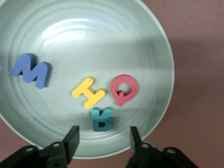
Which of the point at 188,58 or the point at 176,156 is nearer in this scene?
the point at 176,156

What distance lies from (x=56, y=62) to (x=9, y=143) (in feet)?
0.482

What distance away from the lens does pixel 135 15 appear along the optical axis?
0.424 ft

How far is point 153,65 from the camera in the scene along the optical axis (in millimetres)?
153

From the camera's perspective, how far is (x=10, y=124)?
15.8 cm

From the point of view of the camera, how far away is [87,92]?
16.1 centimetres

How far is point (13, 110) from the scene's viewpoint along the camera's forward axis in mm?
163

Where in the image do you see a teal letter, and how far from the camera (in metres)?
(102,118), 0.174 metres

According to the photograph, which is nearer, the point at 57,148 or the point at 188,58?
the point at 57,148

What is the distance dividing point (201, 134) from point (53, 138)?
8.21 inches

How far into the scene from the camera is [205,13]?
0.475ft

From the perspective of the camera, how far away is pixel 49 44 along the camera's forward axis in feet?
0.494

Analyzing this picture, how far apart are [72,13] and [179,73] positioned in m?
0.139

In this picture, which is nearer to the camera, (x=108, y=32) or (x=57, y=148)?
(x=57, y=148)

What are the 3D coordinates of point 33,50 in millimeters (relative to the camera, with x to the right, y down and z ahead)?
(-90, -40, 152)

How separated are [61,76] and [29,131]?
0.265ft

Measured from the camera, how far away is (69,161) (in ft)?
0.399

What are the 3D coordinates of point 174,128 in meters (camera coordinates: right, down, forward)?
(0.088, 0.062, 0.192)
